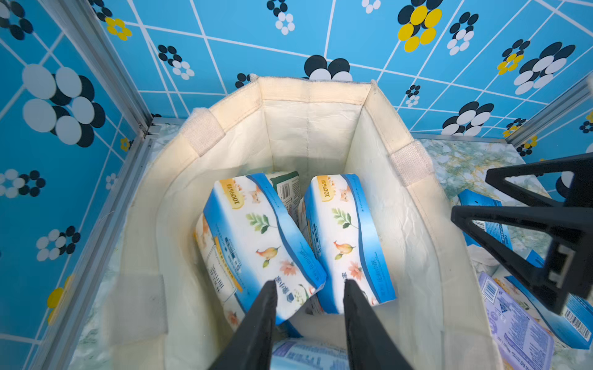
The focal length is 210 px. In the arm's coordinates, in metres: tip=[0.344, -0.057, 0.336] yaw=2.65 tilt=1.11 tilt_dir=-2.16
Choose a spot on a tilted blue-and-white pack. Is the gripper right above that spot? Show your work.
Tilted blue-and-white pack: at (257, 236)
Where the gripper would land: (286, 310)
Error right in the image ≈ -0.030 m
Error up in the image ≈ 0.054 m
Image right, in the arm's axes = (cos(yaw), sin(yaw)) = (cos(2.65), sin(2.65)) = (-0.882, 0.472)
Image up, in the arm's axes = (-sin(yaw), cos(yaw)) = (-0.472, -0.882)
Move = error right × image right + error up × image up = -0.030 × (-0.882, 0.472) + 0.054 × (-0.472, -0.882) = (0.001, -0.062) m
Goal = tip + move = (0.344, -0.057) + (0.001, -0.062) = (0.345, -0.119) m
Distance to move = √(0.001² + (-0.062)²) = 0.062 m
Lined up (within 0.02 m)? 0.062 ≥ 0.02, so no
